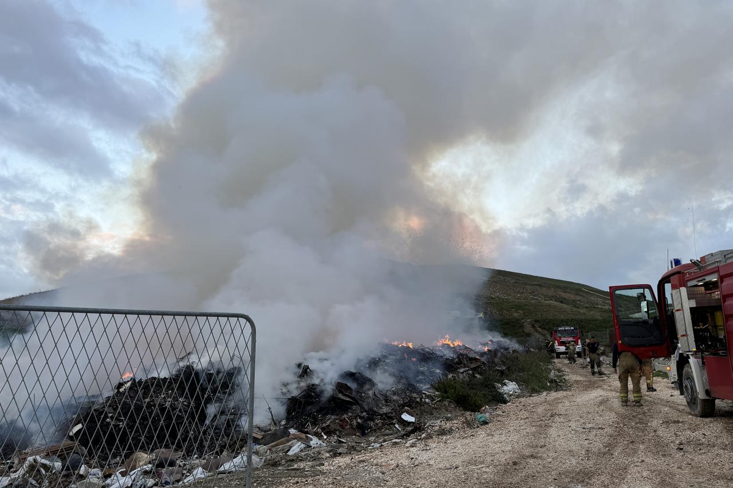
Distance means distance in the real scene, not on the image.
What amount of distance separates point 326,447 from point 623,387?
21.8 ft

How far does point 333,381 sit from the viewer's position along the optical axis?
1240 centimetres

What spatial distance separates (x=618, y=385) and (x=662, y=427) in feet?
24.8

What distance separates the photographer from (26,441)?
931 cm

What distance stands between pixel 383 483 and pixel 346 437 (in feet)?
12.6

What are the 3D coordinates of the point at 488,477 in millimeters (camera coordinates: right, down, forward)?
(1542, 2946, 5902)

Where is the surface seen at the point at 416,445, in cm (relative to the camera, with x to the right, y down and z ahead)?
(89, 359, 834)

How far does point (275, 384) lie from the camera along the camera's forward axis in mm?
12055

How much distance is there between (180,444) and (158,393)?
5.07 feet

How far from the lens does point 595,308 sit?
69.6m

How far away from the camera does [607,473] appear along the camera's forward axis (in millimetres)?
5750

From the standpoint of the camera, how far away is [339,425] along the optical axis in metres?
10.1

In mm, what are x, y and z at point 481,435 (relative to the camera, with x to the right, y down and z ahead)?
(2126, 3535, 8625)

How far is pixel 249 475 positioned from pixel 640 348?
8.58 m

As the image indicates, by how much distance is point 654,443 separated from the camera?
22.9 ft

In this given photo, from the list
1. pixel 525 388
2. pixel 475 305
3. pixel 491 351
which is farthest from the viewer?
pixel 475 305

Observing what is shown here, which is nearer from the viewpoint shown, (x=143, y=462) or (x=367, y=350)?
(x=143, y=462)

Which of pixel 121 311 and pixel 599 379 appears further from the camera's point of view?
pixel 599 379

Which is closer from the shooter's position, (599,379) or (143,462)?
(143,462)

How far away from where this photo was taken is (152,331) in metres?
15.8

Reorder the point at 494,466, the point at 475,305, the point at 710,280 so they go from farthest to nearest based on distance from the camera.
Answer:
1. the point at 475,305
2. the point at 710,280
3. the point at 494,466

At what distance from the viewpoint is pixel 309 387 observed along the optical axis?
11547 mm

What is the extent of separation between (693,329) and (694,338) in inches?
7.3
